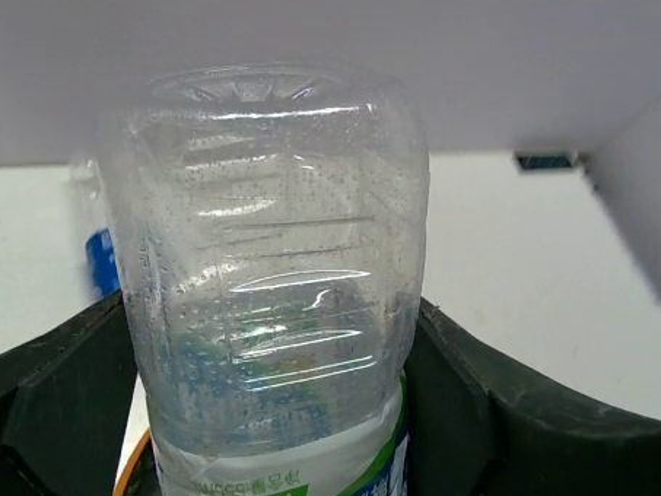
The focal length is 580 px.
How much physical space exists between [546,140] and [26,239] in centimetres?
69.3

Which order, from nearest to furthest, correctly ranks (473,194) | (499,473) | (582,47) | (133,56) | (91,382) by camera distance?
(499,473)
(91,382)
(133,56)
(582,47)
(473,194)

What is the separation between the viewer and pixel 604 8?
62.3cm

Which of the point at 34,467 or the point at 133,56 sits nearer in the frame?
the point at 34,467

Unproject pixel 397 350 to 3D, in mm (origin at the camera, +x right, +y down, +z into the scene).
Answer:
(15, 23, 131)

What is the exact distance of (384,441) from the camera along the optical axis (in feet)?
0.40

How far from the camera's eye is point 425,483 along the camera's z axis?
0.378 ft

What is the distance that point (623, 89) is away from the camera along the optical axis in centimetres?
77.8

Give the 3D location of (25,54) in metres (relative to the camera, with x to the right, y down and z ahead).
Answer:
(-0.252, -0.160, 0.453)

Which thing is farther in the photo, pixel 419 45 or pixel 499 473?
pixel 419 45

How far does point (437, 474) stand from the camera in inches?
4.15

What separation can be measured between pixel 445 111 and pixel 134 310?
62.9 cm

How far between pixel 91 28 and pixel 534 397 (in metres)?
0.48

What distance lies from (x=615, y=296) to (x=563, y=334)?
11.4cm

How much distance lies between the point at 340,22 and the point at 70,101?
10.26 inches

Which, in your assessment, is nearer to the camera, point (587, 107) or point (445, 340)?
point (445, 340)

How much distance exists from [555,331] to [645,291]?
0.18 metres

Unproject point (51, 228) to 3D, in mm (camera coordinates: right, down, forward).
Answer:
(-274, -19, 544)

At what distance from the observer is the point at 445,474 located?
3.92 inches

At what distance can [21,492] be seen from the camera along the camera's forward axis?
7.7 cm

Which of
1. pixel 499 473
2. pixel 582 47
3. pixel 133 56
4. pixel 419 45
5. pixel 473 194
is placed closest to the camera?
pixel 499 473

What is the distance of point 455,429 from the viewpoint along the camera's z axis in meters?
0.09

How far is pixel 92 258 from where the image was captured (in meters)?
0.50
